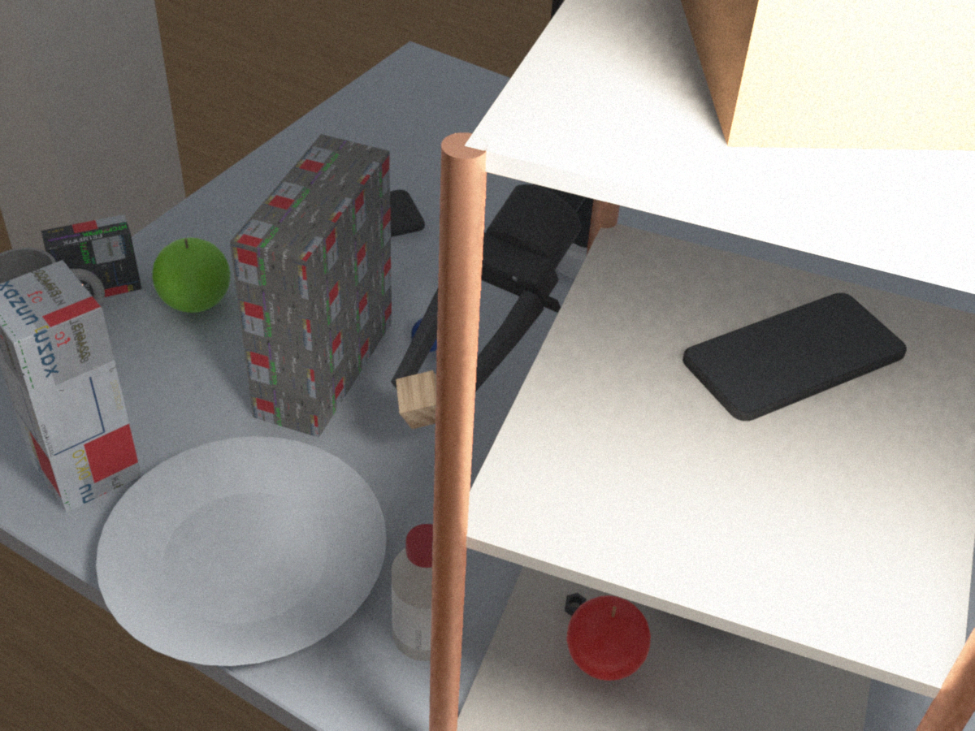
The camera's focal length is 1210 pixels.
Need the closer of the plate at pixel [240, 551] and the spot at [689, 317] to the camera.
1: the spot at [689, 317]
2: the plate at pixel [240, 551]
1
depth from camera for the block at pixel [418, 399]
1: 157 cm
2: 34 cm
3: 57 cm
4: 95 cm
4
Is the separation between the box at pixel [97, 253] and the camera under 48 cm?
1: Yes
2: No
2
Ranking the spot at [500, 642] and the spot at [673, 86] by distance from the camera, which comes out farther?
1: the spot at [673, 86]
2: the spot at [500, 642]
2
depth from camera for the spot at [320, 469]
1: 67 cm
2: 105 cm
2
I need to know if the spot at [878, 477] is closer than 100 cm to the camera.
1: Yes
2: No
1
